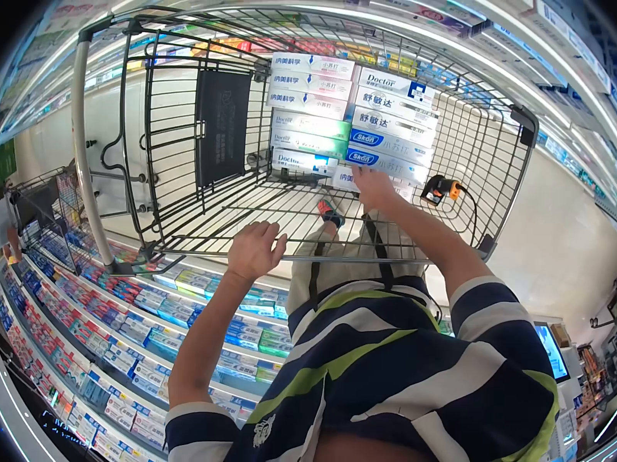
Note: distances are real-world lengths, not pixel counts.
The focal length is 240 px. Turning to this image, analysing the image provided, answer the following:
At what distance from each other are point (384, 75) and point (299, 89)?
231 mm

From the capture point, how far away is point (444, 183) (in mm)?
588

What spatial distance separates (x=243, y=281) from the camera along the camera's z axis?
0.40 meters

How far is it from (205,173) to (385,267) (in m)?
0.45

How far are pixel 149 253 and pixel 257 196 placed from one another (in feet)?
1.14

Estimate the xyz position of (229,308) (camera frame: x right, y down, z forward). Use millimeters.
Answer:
(-133, 127, 367)

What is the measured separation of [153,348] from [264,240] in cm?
129.4

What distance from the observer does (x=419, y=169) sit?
1.975ft

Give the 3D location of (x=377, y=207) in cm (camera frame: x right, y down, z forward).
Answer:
(14.9, -5.3, 50.0)

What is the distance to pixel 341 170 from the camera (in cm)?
57.8

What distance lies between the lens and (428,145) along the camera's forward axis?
1.873ft

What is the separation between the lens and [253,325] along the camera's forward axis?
136.5 centimetres

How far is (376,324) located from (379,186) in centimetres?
30.3

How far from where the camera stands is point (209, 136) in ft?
1.48

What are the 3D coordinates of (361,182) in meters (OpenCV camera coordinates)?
(0.125, -0.116, 0.544)

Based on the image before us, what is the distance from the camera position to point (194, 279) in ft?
5.14

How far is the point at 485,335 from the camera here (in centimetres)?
16.5
